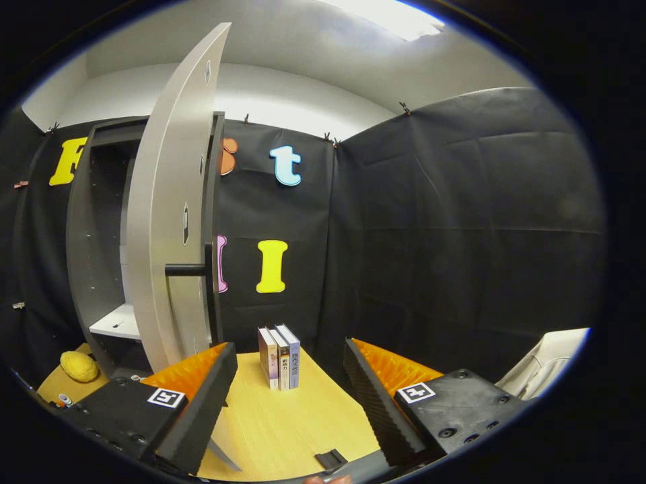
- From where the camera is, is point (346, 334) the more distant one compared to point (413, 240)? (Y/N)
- Y
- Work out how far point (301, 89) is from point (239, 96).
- 52.7 cm or so.
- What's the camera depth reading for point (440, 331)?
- About 62.1 cm from the camera.
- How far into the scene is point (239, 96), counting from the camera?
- Roughly 96.6 cm from the viewpoint.
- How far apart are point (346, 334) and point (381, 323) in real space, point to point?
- Estimated: 26.0 cm.
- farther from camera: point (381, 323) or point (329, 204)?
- That's point (329, 204).
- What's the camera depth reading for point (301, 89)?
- I'd estimate 123.6 cm.
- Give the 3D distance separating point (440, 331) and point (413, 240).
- Roughly 39.1 cm in a straight line.
